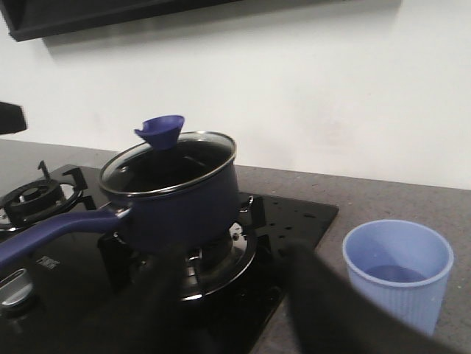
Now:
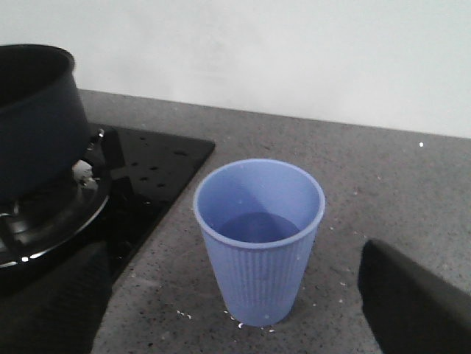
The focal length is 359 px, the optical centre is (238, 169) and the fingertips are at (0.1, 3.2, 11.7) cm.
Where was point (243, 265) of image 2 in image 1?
[387, 301]
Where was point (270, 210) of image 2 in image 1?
[401, 263]
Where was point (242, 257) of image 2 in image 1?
[387, 293]
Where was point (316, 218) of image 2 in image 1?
[446, 267]
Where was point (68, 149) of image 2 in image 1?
[229, 211]
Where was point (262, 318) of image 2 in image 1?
out of view
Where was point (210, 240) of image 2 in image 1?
[359, 279]
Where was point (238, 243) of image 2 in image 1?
[383, 281]
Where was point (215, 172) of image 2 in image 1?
[354, 229]
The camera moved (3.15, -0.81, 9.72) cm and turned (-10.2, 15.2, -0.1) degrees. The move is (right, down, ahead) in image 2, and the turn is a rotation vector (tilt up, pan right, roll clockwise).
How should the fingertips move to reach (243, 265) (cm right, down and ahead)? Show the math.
In image 1: (387, 301)
Lens distortion: small
Corrected for the turn = (387, 301) rotated by (10.2, -15.2, 0.1) degrees = (280, 226)
Parallax in y = 226 - 265 = -39 px
Pixels from centre = 226 - 169 = 57 px
Depth = (focal length * move down - pixels from centre * move ahead) / parallax = (359 * (-0.81) - 57 * 9.72) / (-39) = (-290.79 - 554.04) / (-39) = -844.83 / (-39) = 21.7 cm
Right of the camera = (x - centre x) * depth / focal length = (243 - 238) * 21.7 / 359 = 0.3 cm
Down from the camera = (y - centre y) * depth / focal length = (265 - 169) * 21.7 / 359 = 5.8 cm
Offset = (right, down, depth) - fingertips = (0.3, 5.8, 21.7) - (0.1, 3.2, 11.7) = (0.2, 2.6, 10.0) cm
Between the fingers? no
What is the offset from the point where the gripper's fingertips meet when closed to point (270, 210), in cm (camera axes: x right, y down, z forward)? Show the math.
In image 1: (401, 263)
Lens distortion: small, but the parallax is too slight for a reliable depth
Estimated depth: about 27.3 cm
Right of the camera = (x - centre x) * depth / focal length = (270 - 238) * 27.3 / 359 = 2.4 cm
Down from the camera = (y - centre y) * depth / focal length = (210 - 169) * 27.3 / 359 = 3.1 cm
Offset = (right, down, depth) - fingertips = (2.4, 3.1, 27.3) - (0.1, 3.2, 11.7) = (2.3, -0.1, 15.6) cm
Between the fingers? no
